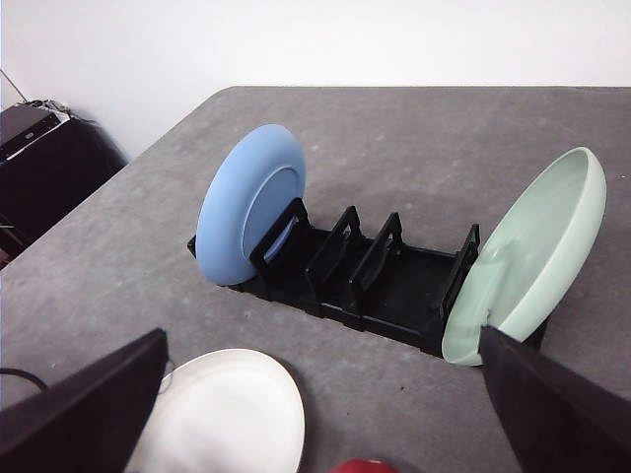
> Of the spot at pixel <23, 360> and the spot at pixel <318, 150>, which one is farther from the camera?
My answer is the spot at pixel <318, 150>.
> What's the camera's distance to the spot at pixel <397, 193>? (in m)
0.617 m from the camera.
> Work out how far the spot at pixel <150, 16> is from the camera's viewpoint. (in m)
1.062 m from the camera.
